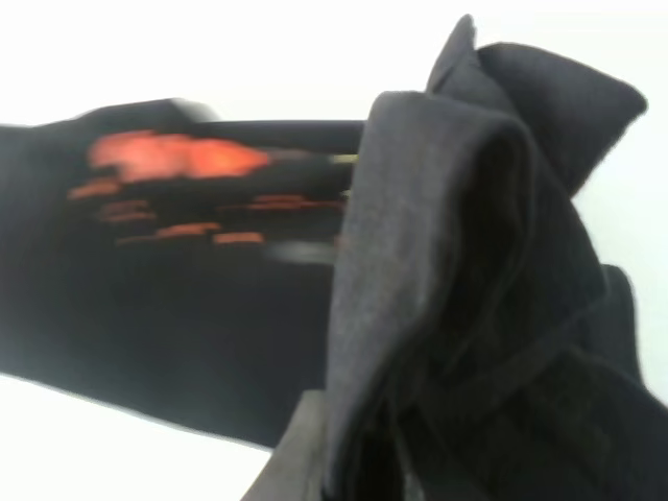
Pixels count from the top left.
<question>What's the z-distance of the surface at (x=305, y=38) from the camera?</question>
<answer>278 millimetres</answer>
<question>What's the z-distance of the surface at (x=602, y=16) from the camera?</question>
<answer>238 millimetres</answer>
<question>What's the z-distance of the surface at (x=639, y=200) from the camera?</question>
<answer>239 millimetres</answer>
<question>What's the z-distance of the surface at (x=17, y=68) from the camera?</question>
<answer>331 millimetres</answer>
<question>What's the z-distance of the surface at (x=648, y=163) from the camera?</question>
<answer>236 millimetres</answer>
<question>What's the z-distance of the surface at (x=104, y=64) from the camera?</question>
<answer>313 millimetres</answer>
